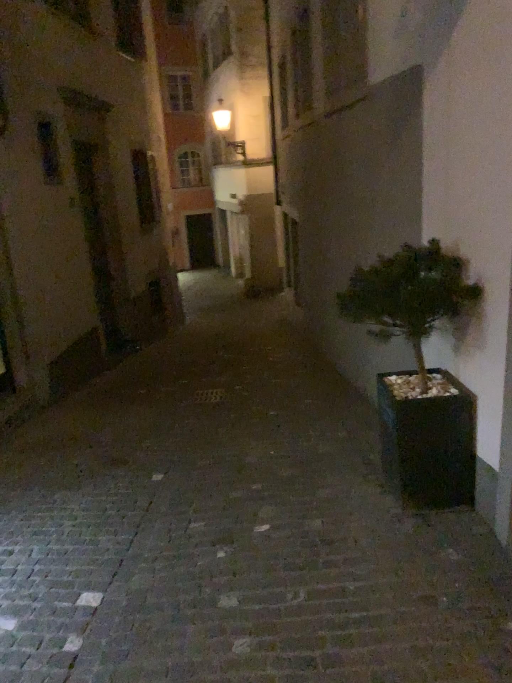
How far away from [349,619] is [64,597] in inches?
52.8

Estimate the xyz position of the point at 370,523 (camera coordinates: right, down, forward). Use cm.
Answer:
(64, 105, 315)

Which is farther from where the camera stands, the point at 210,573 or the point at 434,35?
the point at 434,35

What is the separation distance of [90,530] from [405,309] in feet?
7.19

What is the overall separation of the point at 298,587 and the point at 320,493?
101cm

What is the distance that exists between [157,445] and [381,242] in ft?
8.03

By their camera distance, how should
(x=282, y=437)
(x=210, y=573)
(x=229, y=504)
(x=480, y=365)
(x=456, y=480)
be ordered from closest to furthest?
(x=210, y=573)
(x=480, y=365)
(x=456, y=480)
(x=229, y=504)
(x=282, y=437)

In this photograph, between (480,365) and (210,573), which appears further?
(480,365)

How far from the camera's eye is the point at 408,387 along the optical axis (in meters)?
3.20

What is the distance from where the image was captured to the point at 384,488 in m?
3.57

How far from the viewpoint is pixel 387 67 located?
405 cm

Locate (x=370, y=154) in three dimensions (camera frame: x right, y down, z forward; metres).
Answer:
(0.94, -1.45, 4.59)

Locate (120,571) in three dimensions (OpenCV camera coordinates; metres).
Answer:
(-0.69, 1.21, 2.89)

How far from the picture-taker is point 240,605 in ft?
8.34

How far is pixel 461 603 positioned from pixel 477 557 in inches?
15.1

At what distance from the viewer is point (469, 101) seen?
2.81 meters

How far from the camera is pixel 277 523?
326cm

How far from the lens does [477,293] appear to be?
296 centimetres

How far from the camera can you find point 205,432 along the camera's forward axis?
4984 mm

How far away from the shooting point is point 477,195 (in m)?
2.82

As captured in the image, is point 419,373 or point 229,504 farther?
point 229,504

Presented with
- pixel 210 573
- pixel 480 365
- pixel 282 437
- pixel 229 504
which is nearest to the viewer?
pixel 210 573

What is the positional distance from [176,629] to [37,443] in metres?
2.80
